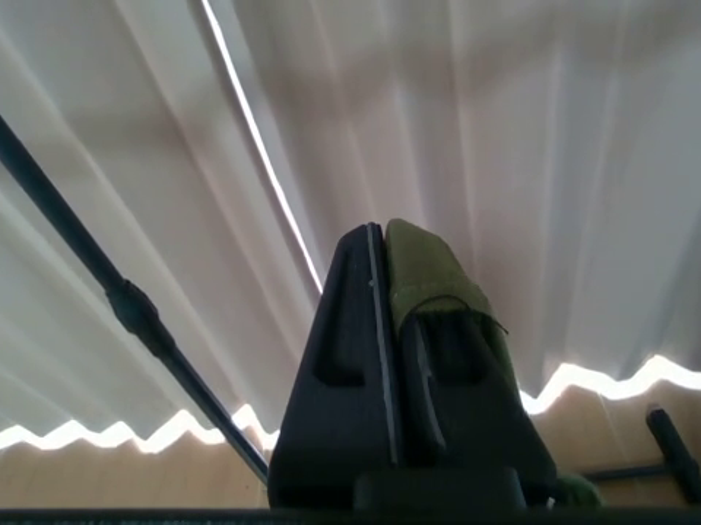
Prompt: What is the depth separation between the spot at (298,298) and the spot at (222,366), the farther of the two? Report lengths in cm. Digits only.
Response: 16.9

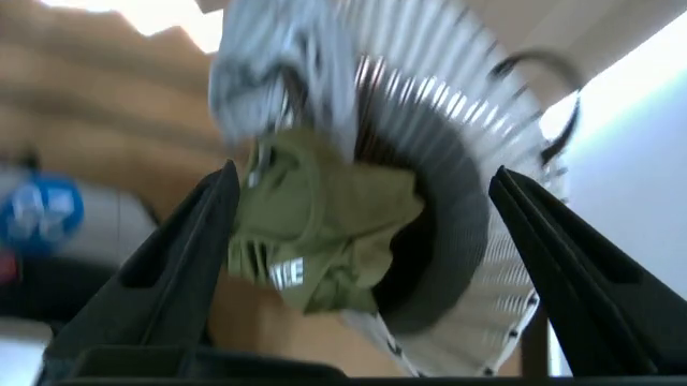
Prompt: What is the depth separation between the spot at (493,110) and the spot at (247,325), the farther of the two? Report lengths in cm. Digits only.
Response: 21.9

